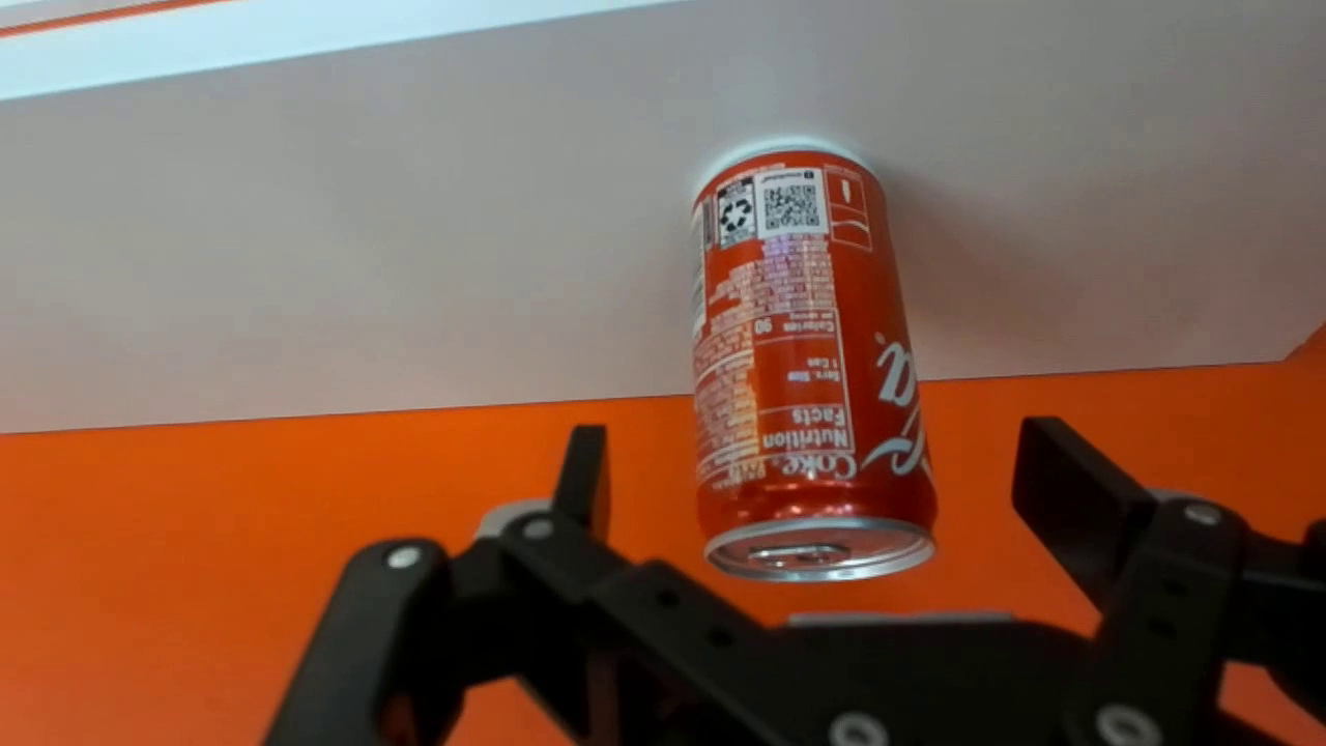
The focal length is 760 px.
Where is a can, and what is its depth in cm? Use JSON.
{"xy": [799, 342], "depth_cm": 18.3}
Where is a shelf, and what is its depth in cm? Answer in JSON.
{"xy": [363, 239], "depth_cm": 25.7}
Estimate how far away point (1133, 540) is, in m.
0.122
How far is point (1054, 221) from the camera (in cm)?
24.1
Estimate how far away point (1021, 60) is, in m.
0.186
